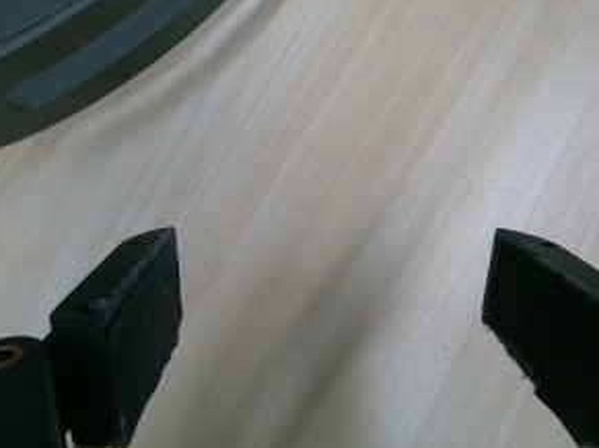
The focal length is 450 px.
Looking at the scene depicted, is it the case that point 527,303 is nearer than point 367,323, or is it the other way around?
point 527,303

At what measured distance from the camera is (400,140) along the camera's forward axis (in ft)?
0.51

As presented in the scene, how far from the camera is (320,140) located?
0.15 m

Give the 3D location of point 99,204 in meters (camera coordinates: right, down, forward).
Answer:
(-0.066, -0.006, 0.148)

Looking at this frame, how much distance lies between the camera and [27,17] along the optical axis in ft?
0.51

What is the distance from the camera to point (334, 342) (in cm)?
14.5

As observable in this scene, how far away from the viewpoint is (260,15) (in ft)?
0.52

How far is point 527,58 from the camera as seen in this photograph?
162mm

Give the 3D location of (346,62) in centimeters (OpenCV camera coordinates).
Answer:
(1.7, -5.7, 15.8)

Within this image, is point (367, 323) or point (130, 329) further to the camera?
point (367, 323)

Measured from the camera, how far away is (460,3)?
0.16 meters

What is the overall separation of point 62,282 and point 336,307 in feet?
0.29

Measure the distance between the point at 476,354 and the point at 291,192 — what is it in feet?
0.27

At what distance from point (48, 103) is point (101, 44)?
2.7 cm

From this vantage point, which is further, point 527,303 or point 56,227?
point 56,227

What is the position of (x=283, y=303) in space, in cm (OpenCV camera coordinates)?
(-0.5, 2.6, 14.6)

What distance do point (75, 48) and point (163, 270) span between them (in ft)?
0.25

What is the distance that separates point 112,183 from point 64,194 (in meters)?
0.02

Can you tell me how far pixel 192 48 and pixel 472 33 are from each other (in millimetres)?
100

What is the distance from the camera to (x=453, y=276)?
150 millimetres

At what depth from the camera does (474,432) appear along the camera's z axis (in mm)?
144
